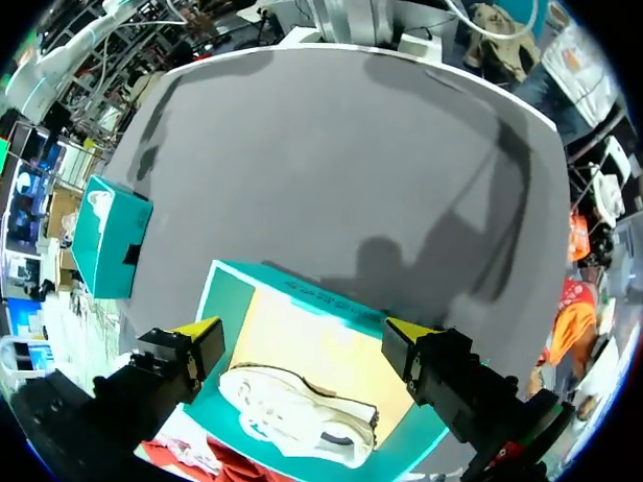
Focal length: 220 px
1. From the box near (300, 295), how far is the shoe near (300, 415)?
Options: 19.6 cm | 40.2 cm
19.6 cm
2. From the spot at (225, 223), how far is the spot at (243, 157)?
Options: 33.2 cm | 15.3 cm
15.3 cm
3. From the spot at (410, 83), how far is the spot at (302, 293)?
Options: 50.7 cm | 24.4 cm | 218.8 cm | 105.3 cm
50.7 cm
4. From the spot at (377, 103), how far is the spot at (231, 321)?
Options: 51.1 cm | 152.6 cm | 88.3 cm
51.1 cm
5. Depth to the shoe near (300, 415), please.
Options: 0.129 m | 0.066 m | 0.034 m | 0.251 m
0.251 m
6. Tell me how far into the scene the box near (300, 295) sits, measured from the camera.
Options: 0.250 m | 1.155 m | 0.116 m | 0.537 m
0.250 m
